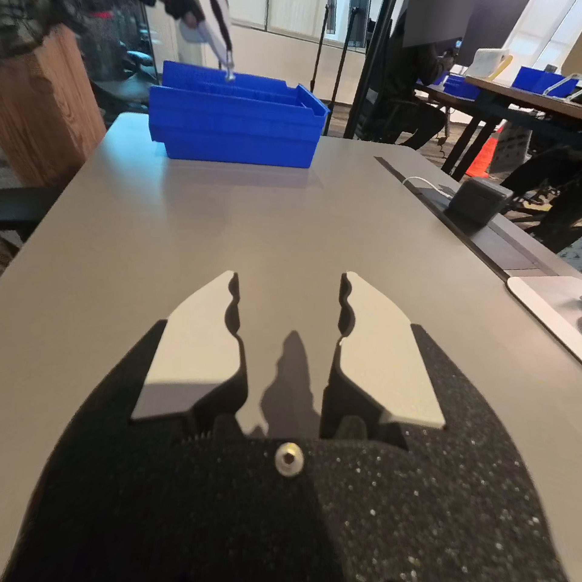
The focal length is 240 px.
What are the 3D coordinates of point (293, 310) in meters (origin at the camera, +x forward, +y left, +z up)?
(0.252, -0.003, -0.021)

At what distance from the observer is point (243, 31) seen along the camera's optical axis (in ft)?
11.824

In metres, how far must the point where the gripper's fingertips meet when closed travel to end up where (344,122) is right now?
4.745

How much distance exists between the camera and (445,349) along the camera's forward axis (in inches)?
9.87

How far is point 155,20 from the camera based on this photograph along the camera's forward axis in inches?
119.61

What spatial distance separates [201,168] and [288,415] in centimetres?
42.0

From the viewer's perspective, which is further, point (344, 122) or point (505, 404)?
point (344, 122)

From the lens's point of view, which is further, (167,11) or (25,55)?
(25,55)

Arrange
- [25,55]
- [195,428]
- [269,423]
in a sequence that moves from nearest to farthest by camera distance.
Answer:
1. [195,428]
2. [269,423]
3. [25,55]

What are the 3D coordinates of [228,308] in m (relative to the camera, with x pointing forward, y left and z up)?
(0.097, 0.025, -0.007)

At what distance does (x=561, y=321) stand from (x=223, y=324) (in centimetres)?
42.0

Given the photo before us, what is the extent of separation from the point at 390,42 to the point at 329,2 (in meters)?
0.652

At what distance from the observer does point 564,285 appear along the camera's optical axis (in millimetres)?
361

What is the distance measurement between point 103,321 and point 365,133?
2529 millimetres

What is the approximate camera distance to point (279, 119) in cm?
41.4

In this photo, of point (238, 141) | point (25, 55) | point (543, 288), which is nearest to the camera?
point (543, 288)

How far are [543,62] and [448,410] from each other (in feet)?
26.568

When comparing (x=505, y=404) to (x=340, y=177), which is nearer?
(x=505, y=404)

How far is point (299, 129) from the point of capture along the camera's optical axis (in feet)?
1.422

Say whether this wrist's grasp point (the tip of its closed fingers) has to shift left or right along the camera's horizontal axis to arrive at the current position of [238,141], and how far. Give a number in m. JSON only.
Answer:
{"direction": "left", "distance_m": 0.092}

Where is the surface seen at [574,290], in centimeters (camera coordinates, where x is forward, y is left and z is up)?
(35.6, -41.3, 0.1)

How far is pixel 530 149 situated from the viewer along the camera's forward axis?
2229 mm

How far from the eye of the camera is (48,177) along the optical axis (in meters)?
0.609

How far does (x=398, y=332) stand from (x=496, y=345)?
0.856 ft

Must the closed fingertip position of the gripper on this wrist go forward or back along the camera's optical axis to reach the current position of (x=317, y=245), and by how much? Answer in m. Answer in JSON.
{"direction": "forward", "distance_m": 0.190}

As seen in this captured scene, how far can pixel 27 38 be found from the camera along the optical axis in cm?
29.9

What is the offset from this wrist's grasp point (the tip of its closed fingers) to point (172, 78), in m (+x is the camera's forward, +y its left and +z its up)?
(0.340, 0.236, 0.411)
